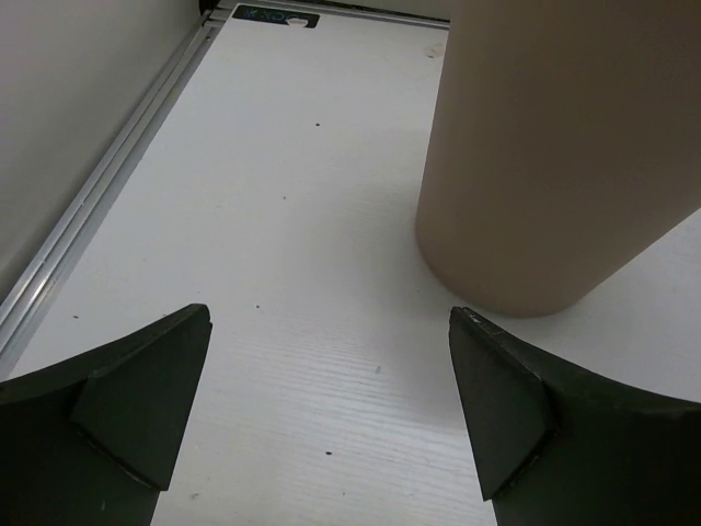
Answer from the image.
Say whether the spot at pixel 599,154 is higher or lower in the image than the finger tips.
Higher
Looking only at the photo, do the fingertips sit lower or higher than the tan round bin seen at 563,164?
Lower
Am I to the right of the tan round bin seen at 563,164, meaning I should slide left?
No
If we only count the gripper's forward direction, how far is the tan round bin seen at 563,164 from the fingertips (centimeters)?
8.3 cm
